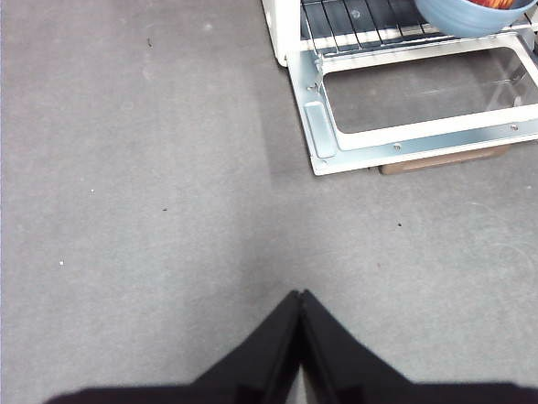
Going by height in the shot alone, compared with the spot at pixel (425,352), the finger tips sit higher.
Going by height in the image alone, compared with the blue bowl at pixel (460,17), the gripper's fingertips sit lower.
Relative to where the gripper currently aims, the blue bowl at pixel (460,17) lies 14.6 centimeters right and 11.1 centimeters up.
